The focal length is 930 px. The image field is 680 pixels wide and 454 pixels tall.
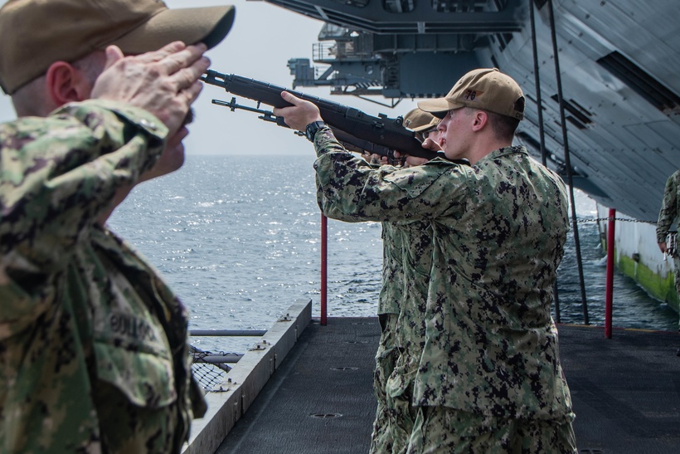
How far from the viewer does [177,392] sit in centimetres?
146

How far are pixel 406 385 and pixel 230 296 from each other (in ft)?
69.3

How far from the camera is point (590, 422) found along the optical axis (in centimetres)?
608

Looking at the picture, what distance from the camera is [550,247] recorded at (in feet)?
9.74

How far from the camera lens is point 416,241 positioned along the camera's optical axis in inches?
149

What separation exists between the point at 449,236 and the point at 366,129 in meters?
1.18

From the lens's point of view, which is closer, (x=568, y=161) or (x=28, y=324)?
(x=28, y=324)

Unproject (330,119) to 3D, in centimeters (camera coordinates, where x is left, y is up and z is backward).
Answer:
(4, 45, -389)

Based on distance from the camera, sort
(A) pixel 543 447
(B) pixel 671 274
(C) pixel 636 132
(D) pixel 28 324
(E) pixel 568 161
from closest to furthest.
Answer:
(D) pixel 28 324 < (A) pixel 543 447 < (E) pixel 568 161 < (C) pixel 636 132 < (B) pixel 671 274

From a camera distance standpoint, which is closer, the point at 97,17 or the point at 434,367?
the point at 97,17

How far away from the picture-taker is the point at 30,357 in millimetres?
1229

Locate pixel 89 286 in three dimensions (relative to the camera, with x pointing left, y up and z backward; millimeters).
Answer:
(351, -84, -1311)

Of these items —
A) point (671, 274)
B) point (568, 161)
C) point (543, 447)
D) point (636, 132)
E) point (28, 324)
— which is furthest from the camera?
point (671, 274)

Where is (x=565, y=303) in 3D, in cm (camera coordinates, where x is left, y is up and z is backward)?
(-524, -177, -2146)

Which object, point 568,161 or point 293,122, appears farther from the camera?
point 568,161

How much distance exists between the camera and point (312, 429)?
5843mm

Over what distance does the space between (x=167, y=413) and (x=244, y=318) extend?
19.2 m

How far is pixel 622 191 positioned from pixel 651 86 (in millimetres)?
8748

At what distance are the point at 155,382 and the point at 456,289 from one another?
1678 millimetres

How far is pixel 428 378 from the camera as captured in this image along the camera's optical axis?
2843 mm

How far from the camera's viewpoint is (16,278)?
1125 mm

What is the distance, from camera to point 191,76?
1446 millimetres

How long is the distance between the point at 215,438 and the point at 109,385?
4.16 meters
